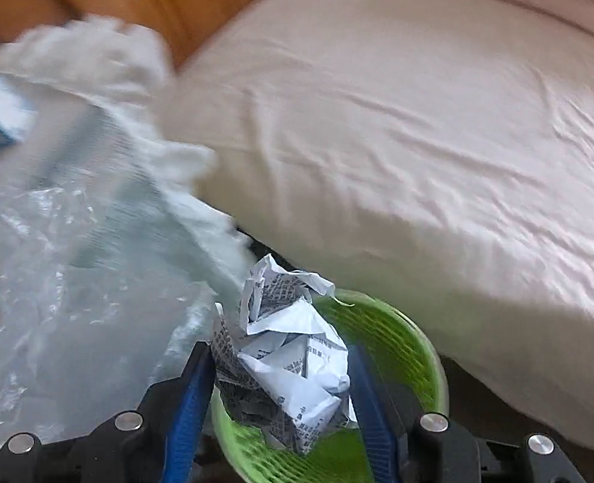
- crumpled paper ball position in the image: (285,351)
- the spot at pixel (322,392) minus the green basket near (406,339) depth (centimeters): -33
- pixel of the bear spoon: no bear spoon in view
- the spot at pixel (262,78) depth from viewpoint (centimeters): 71
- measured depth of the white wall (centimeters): no white wall in this image
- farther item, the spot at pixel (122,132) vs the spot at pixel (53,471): spot at pixel (122,132)
